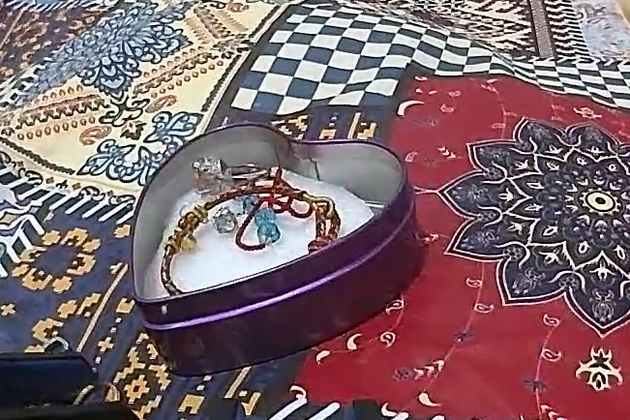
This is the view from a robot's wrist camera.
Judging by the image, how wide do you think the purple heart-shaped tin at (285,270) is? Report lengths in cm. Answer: roughly 9.4 centimetres
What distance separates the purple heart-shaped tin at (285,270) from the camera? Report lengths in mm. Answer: About 172 millimetres.
